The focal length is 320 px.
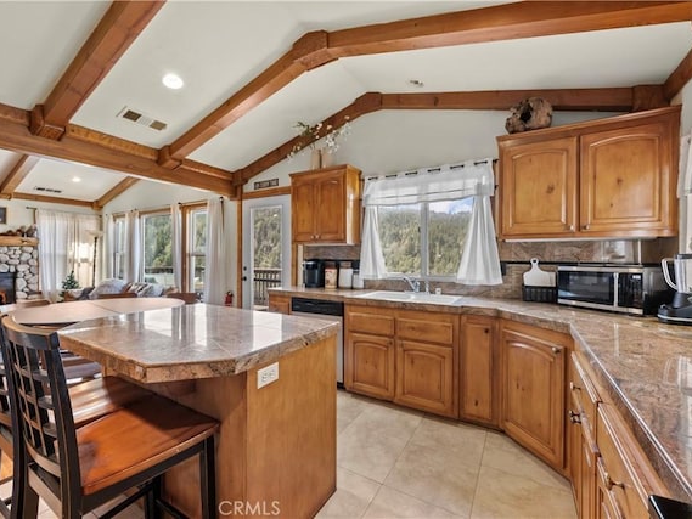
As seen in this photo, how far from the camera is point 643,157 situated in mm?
1948

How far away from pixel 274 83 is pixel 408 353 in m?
2.64

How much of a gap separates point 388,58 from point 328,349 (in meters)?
2.37

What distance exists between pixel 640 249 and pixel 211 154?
4.45 m

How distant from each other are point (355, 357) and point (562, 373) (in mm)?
1560

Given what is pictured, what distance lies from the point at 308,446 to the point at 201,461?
18.6 inches

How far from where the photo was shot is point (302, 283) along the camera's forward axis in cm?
405

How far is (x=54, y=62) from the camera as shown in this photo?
8.49 ft

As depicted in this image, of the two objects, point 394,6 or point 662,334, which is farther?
point 394,6

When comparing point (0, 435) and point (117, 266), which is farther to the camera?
point (117, 266)

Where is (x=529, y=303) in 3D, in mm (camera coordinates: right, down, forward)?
(1410, 337, 2466)

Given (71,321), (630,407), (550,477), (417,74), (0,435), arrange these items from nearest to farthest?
1. (630,407)
2. (0,435)
3. (550,477)
4. (71,321)
5. (417,74)

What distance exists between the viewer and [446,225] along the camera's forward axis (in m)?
3.14

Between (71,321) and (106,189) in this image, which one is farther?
(106,189)

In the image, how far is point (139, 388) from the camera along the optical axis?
1.47 meters

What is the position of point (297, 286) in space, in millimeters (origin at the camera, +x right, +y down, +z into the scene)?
(-603, 332, 3982)

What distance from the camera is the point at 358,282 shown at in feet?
11.6

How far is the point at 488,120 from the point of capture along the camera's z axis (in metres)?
2.88

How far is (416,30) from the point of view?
2.11 metres

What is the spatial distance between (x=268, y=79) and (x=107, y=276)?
6515 millimetres

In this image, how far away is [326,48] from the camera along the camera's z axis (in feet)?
8.12

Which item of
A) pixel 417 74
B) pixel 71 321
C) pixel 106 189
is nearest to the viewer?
pixel 71 321

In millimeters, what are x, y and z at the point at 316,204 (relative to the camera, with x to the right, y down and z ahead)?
(-315, -590, 3473)
